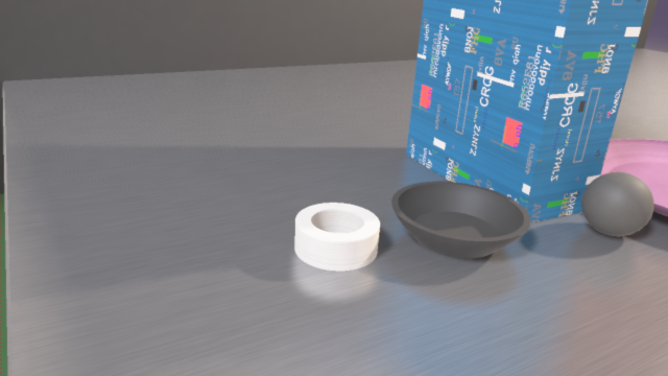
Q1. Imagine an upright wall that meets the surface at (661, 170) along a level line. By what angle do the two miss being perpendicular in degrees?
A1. 0

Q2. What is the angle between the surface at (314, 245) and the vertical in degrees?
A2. 0

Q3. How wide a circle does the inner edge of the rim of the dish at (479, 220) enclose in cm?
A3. 8

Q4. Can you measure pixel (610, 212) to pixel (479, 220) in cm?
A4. 8

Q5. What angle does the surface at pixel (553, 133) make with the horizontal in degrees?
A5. 90

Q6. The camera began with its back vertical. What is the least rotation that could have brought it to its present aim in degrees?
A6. 23

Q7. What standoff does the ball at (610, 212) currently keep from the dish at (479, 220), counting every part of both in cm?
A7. 5

